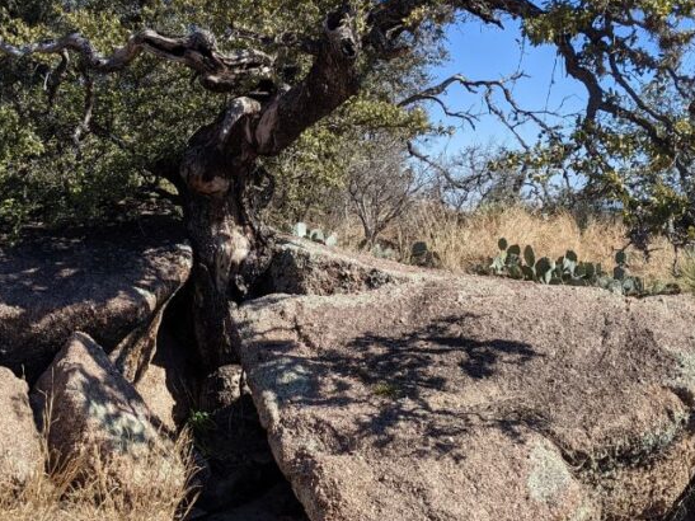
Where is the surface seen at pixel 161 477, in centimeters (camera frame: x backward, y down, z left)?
(-603, 124, 107)

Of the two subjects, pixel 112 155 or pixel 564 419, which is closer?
pixel 564 419

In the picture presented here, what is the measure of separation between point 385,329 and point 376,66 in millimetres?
3380

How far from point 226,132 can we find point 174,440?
2.30 metres

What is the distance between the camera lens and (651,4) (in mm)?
6736

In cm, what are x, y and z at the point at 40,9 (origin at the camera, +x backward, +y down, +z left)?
(-1316, -319, 391)

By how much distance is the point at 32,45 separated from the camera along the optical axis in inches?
298

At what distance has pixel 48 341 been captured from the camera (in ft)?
24.1

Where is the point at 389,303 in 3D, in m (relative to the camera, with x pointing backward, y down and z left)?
(-7.43, 0.30, -0.29)

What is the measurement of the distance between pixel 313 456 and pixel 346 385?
693 millimetres

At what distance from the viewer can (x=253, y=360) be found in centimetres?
667

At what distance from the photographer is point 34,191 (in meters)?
8.39

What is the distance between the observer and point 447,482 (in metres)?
5.74

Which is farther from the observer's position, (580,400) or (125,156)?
(125,156)

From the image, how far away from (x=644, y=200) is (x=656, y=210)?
194mm

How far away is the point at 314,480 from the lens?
5738 mm

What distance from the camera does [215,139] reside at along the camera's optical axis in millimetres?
7930

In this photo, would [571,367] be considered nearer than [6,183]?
Yes

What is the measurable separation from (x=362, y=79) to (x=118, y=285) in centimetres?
297

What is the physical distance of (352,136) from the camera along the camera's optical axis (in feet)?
31.0

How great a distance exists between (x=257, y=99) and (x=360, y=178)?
594 cm
